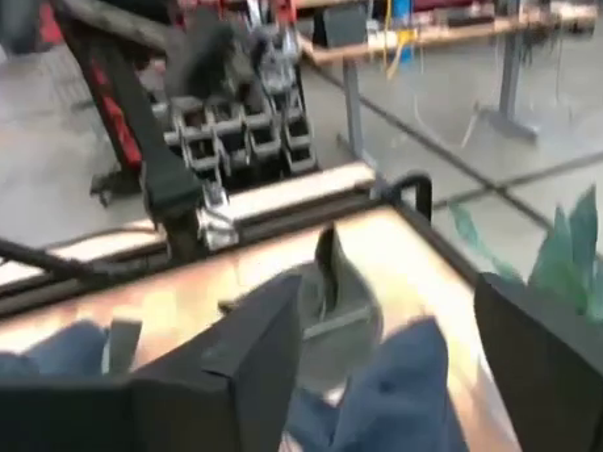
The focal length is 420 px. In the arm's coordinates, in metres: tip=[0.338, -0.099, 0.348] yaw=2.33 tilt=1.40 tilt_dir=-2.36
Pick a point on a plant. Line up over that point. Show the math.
Plant: at (582, 263)
Spot straight below the gripper: below the picture
Error right in the picture ≈ 0.155 m
Error up in the picture ≈ 0.174 m
Picture right, in the arm's axes = (cos(yaw), sin(yaw)) = (cos(2.33), sin(2.33)) = (-0.688, 0.725)
Picture up, in the arm's axes = (-sin(yaw), cos(yaw)) = (-0.725, -0.688)
Move = error right × picture right + error up × picture up = 0.155 × (-0.688, 0.725) + 0.174 × (-0.725, -0.688) = (-0.233, -0.007) m
Target = tip + move = (0.338, -0.099) + (-0.233, -0.007) = (0.105, -0.106) m
Length of the move = √((-0.233)² + (-0.007)²) = 0.233 m
Already lined up (within 0.02 m)? 0.233 ≥ 0.02, so no
